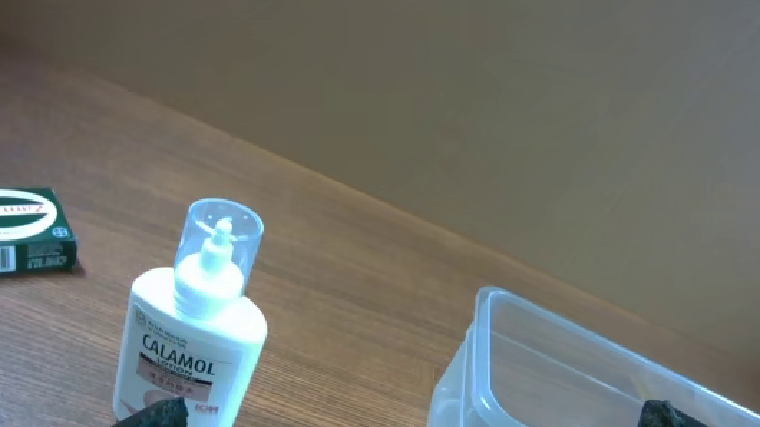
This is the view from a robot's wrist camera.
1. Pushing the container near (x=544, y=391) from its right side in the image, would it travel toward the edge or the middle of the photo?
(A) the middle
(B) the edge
(A)
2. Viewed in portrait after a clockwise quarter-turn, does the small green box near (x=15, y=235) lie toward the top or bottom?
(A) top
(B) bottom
(A)
